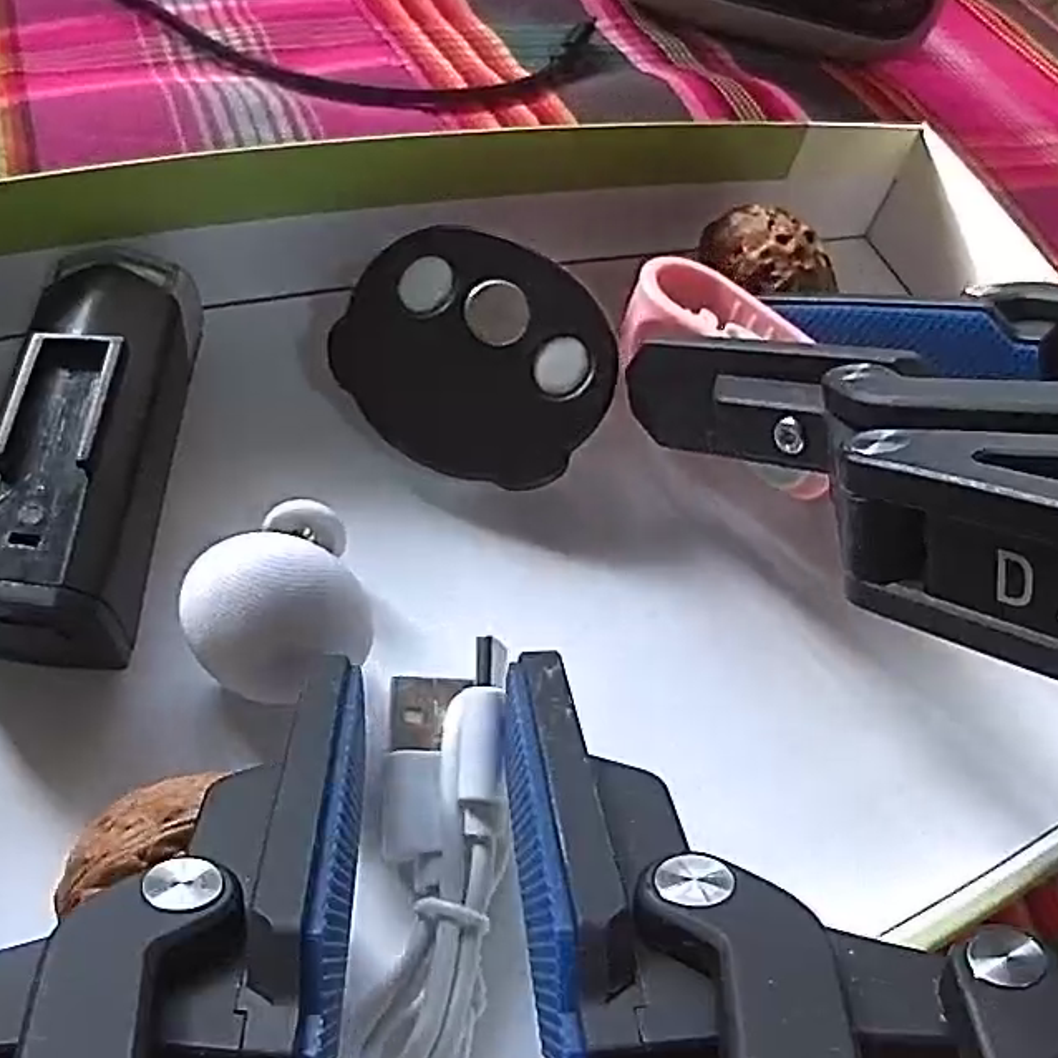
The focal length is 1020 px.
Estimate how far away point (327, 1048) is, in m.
0.070
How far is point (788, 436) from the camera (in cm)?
13.7
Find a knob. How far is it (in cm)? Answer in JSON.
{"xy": [269, 606], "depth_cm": 12.7}
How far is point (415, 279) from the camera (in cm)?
16.7
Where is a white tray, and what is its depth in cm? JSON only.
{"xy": [763, 703], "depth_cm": 15.2}
